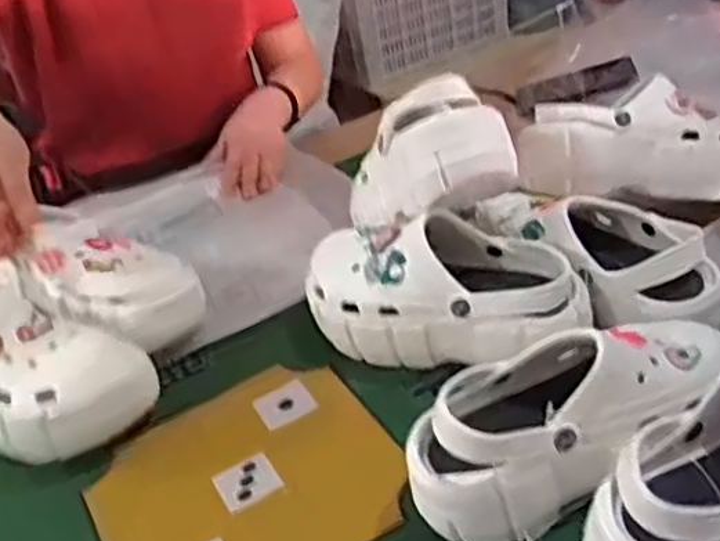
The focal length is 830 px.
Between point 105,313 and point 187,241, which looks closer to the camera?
point 105,313

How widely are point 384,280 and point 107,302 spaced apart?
24.7 centimetres

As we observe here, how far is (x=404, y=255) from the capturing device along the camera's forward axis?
668 millimetres

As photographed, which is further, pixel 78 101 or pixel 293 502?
pixel 78 101

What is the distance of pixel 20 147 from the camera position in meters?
0.773

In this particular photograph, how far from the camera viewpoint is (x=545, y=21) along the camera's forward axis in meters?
2.638

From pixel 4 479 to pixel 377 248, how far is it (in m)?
0.352

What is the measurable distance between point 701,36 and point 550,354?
0.788 m

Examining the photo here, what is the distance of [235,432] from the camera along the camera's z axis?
27.31 inches

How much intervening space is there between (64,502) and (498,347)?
1.169 feet

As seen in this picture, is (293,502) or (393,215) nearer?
(293,502)

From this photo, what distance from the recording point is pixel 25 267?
2.634 feet

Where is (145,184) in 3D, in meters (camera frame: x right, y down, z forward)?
(-0.278, -0.113, 1.149)

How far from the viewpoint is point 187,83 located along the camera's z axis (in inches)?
44.72

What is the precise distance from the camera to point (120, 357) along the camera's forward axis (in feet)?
2.236

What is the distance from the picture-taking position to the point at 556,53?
1.174 m

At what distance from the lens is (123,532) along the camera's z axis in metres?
0.629

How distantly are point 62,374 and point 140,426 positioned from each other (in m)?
0.081

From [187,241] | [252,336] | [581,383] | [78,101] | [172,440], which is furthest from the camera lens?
[78,101]

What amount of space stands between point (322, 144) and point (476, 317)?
56.87 inches

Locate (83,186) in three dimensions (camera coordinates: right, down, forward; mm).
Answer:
(-354, -109, 1138)

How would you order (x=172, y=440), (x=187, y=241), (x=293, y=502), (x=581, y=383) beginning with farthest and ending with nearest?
(x=187, y=241), (x=172, y=440), (x=293, y=502), (x=581, y=383)

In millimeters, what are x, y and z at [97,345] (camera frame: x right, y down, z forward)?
(-202, 59, 681)
